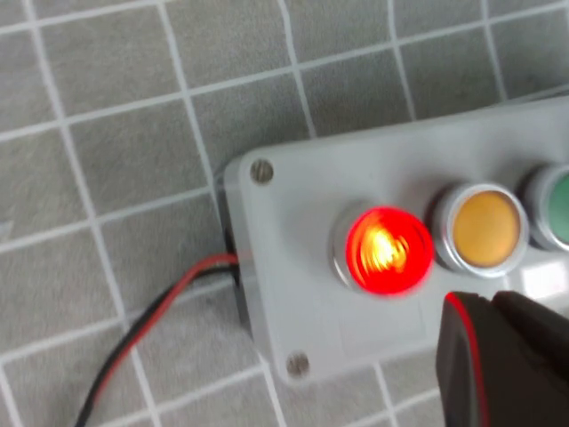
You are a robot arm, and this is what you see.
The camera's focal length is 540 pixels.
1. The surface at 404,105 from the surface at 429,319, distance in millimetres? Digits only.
106
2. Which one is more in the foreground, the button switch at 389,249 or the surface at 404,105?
button switch at 389,249
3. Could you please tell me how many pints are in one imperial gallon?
8 pints
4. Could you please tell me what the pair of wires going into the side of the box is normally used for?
The wires are normally used to carry electrical power or signals to and from the box.
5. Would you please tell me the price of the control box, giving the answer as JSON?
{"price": null, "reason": "The price of the control box can't be told from the photo."}
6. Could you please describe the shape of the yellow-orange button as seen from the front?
The yellow-orange button is round.
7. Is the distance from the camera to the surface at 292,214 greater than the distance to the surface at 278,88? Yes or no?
no
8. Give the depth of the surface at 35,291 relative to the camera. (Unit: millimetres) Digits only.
202
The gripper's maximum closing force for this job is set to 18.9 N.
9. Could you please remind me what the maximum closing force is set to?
18.9 N
